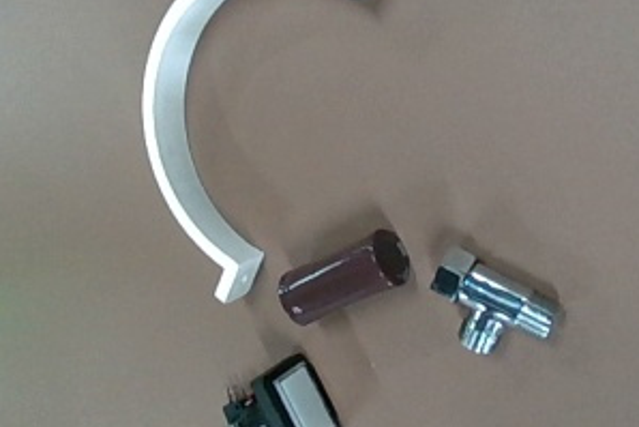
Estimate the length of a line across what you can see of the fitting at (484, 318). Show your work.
Real size ≈ 4.0 cm
Endpoints: (467, 349), (508, 278)
Size in the image = √((508 − 467)² + (349 − 278)²) = 82 px
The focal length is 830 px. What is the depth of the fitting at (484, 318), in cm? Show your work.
Depth = focal length × real size ÷ size in the image = 830 × 4.0 ÷ 82 = 40.5 cm
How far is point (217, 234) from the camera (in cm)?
43.5
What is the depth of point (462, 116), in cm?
37.9
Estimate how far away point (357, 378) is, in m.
0.44
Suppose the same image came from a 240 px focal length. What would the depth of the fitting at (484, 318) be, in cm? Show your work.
Depth = focal length × real size ÷ size in the image = 240 × 4.0 ÷ 82 = 11.7 cm
